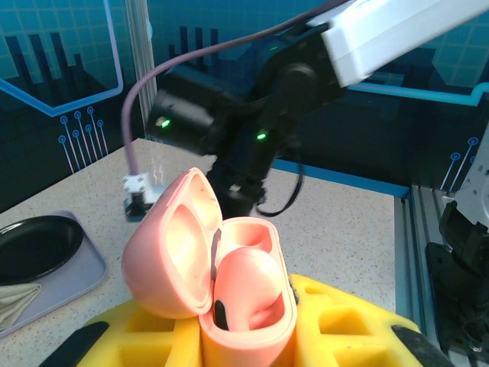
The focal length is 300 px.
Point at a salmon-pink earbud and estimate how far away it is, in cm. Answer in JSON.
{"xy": [248, 284], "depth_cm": 6.7}
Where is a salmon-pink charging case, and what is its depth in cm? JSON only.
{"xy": [182, 240], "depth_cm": 7.0}
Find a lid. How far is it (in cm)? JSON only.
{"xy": [166, 261], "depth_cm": 5.8}
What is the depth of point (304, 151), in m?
0.769
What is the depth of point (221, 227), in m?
0.091
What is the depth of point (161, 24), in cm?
75.6
